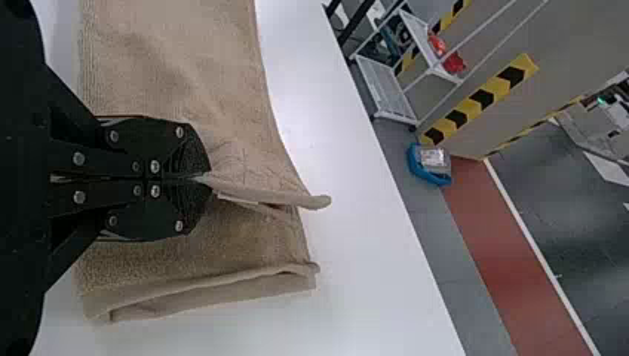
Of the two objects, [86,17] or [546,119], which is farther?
[546,119]

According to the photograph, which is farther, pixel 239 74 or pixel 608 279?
pixel 608 279

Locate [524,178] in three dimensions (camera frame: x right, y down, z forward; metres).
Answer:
(1.961, 0.020, 3.056)

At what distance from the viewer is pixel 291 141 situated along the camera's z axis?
35.7 cm

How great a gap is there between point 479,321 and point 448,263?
1.016 ft

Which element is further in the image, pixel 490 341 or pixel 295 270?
pixel 490 341

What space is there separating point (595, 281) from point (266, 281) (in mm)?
3462

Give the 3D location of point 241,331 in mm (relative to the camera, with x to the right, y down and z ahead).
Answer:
(-55, 109, 226)

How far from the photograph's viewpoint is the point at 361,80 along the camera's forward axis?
224.3cm

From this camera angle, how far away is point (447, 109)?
6.891ft

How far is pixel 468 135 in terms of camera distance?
7.321 feet

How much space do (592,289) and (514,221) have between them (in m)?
0.898

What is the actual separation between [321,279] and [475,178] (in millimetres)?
2490

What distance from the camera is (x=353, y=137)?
0.425m

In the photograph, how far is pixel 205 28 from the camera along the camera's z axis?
358 millimetres

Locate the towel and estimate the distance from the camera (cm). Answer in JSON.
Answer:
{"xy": [171, 52], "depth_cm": 30.7}

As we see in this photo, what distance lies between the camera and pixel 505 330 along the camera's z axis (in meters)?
1.687

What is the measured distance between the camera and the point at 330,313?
27.1 cm
